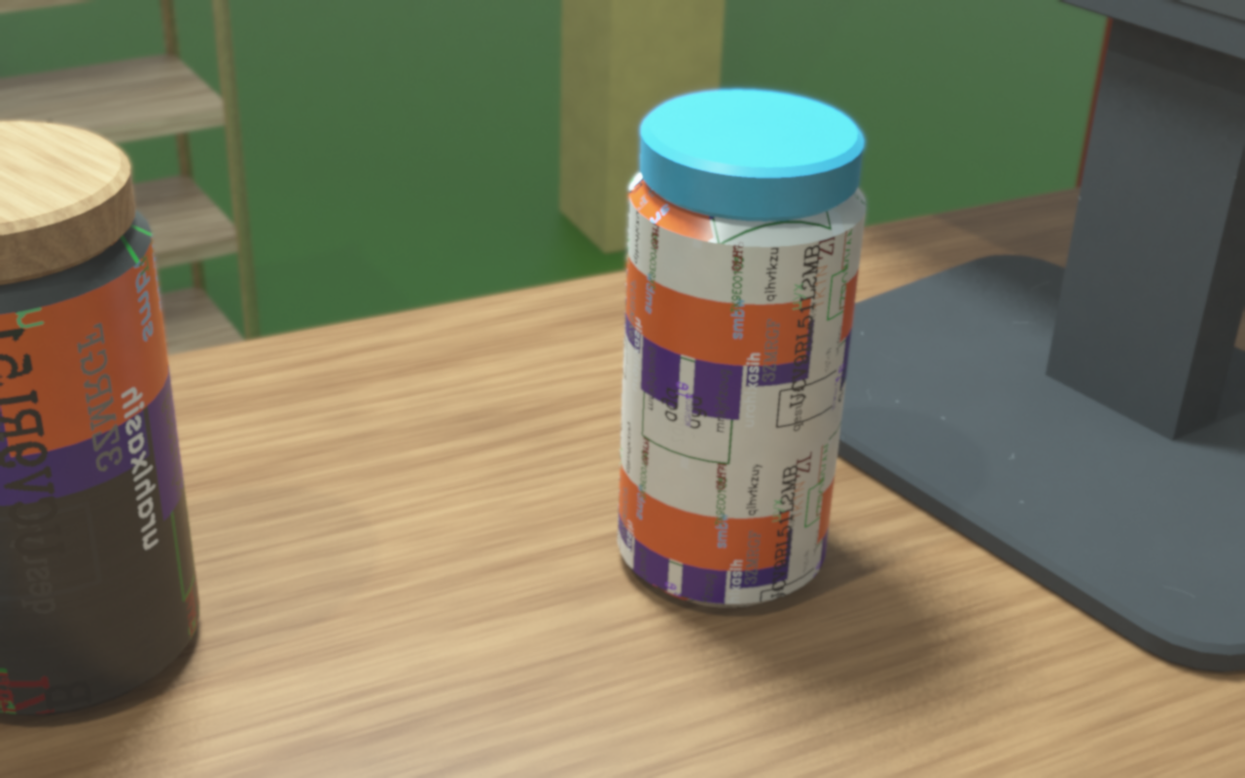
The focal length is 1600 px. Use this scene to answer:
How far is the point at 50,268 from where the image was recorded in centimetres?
36.7

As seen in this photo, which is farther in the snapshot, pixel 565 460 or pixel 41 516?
pixel 565 460

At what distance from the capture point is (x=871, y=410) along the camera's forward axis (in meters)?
0.558

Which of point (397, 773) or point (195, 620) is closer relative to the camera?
point (397, 773)

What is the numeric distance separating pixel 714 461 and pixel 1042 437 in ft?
0.511

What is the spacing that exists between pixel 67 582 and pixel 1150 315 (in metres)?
0.352

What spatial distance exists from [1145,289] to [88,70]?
56.40 inches

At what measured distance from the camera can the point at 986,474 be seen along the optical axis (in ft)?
1.724

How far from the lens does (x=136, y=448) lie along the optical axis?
15.84 inches

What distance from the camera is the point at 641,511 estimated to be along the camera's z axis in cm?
46.7

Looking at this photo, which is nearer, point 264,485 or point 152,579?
point 152,579

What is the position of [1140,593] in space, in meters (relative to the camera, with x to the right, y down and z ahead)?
(0.153, 0.060, 0.472)

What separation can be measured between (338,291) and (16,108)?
0.989 meters

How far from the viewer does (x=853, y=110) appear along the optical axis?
337.1 centimetres

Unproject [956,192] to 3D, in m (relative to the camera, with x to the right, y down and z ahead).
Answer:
(0.628, -0.370, 3.012)

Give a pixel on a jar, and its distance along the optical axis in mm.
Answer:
(736, 342), 424 mm

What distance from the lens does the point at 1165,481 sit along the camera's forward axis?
525 millimetres

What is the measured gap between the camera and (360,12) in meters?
3.845
